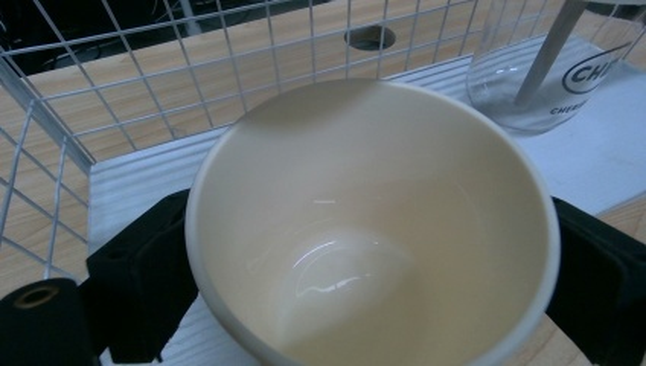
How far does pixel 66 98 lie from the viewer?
26.7 cm

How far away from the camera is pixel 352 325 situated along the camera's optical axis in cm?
10.0

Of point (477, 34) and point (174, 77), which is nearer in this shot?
point (174, 77)

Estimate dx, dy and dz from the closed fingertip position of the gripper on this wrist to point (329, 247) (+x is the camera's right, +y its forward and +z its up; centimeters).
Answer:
(-0.7, 0.6, -1.6)

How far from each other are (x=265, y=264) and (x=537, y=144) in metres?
0.192

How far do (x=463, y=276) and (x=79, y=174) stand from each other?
241 mm

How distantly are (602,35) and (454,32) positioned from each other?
0.580ft

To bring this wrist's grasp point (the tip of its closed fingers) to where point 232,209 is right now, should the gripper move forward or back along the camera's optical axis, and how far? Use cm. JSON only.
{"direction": "back", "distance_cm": 2.7}

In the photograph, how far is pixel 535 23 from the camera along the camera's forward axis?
15.9 cm

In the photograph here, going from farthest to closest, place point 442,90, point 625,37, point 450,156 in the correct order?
point 442,90, point 625,37, point 450,156

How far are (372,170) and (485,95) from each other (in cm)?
14.0

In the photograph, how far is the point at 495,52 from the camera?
18.2 cm

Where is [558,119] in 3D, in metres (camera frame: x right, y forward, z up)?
(0.140, 0.196, 0.038)

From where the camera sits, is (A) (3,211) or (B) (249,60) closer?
(A) (3,211)

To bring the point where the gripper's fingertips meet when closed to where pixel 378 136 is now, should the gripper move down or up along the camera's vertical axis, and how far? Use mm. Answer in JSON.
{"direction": "up", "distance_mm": 22}

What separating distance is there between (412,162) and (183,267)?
2.73 inches

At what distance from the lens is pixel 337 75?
268 millimetres

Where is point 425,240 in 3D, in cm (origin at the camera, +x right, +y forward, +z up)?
(3.2, 10.5, -1.8)

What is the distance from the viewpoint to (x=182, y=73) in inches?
11.04

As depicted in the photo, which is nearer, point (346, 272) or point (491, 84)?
point (346, 272)

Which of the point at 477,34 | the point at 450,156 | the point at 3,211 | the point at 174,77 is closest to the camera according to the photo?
the point at 450,156

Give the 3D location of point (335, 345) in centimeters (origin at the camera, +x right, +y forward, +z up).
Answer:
(0.4, 9.7, -4.8)

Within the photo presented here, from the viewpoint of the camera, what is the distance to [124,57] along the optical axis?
0.300m

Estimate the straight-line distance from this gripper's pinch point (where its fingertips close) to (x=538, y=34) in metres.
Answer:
0.134

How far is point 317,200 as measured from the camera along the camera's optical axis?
11.1 centimetres

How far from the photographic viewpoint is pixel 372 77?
270 mm
